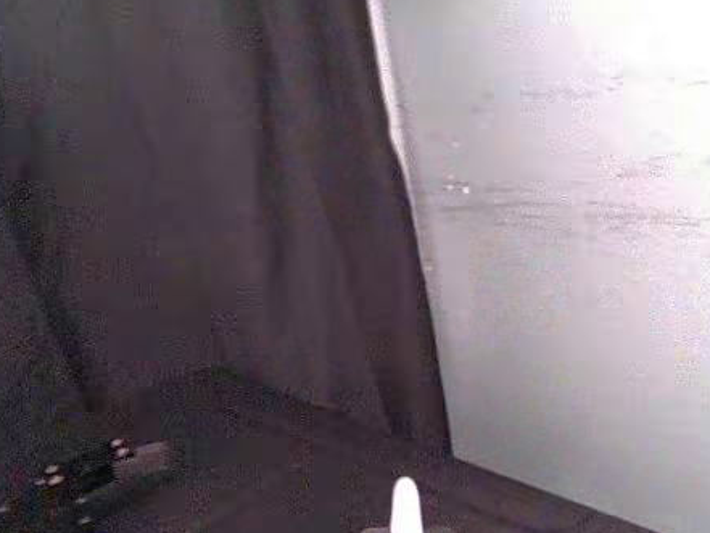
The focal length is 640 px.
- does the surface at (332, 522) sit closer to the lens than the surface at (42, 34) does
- yes
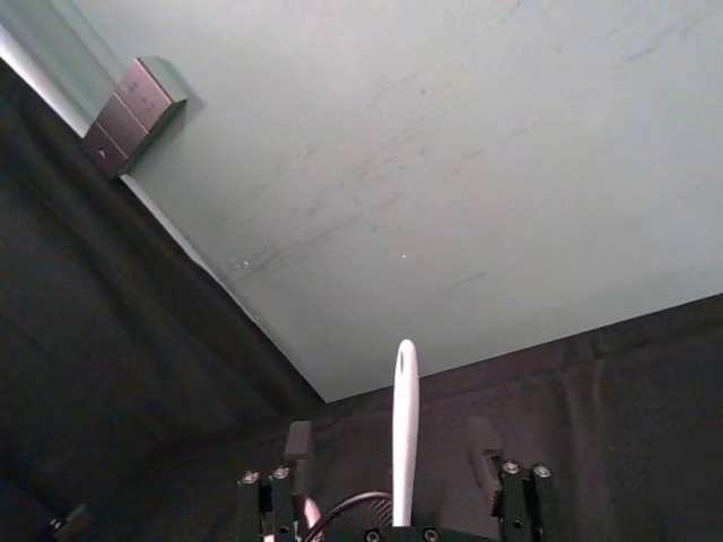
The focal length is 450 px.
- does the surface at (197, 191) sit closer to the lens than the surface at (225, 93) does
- no
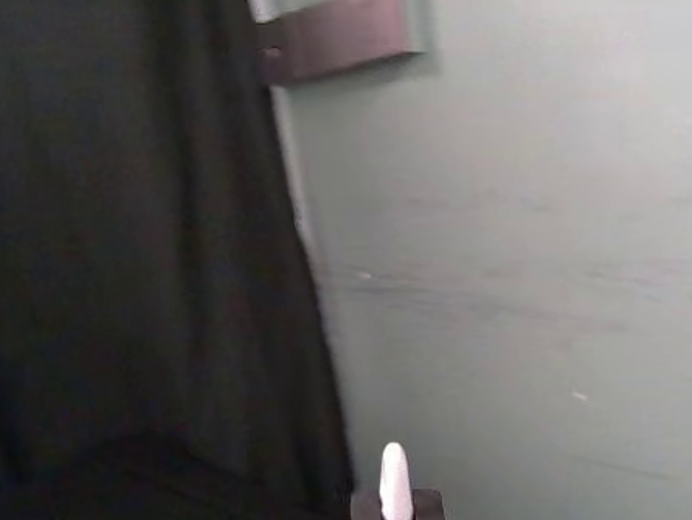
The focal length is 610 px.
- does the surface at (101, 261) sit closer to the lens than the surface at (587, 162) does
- no
